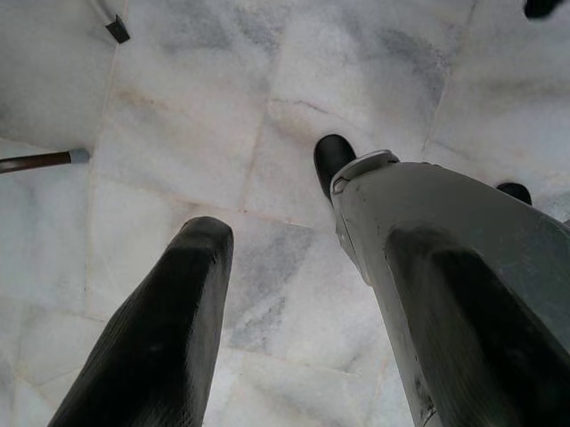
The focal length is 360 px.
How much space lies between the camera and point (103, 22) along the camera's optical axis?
0.565 meters

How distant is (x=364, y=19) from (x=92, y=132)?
49.5 centimetres

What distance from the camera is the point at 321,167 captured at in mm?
602

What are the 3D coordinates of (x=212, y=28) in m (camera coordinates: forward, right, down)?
(0.592, -0.128, -0.305)

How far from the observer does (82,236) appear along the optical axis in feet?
2.142

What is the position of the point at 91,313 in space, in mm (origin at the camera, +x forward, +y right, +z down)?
(678, -375, 189)

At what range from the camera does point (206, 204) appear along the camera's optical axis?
2.071ft

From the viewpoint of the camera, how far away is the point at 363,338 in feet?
2.174

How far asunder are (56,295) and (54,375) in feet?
0.547

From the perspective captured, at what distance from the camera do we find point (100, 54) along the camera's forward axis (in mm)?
601

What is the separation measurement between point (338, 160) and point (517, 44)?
13.54 inches

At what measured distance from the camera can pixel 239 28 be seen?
1.937ft

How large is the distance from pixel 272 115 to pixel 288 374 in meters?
0.469

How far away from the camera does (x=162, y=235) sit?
64.2 centimetres

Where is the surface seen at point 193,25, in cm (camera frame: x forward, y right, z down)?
(59.2, -15.9, -31.0)

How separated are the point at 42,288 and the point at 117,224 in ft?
0.651

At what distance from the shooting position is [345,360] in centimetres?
66.4

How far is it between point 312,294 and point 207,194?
10.12 inches
